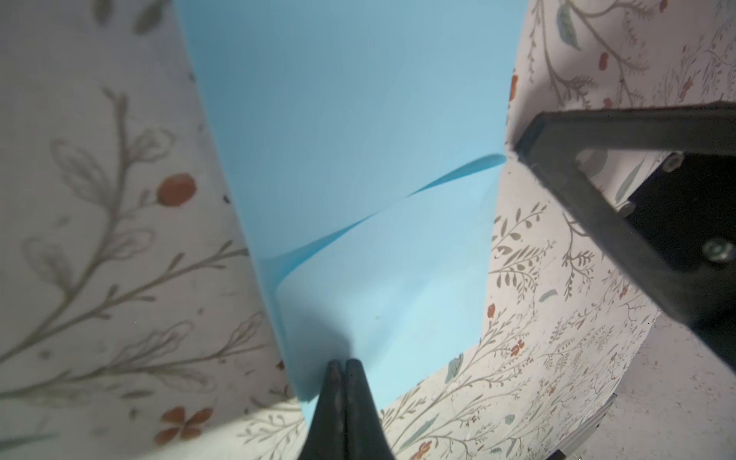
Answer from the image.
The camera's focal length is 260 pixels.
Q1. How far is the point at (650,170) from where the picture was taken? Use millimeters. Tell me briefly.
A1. About 176 mm.

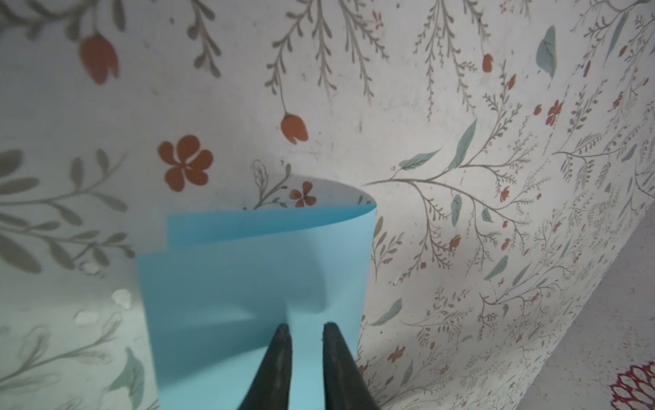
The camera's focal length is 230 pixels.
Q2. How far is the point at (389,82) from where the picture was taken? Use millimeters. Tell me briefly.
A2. About 101 mm.

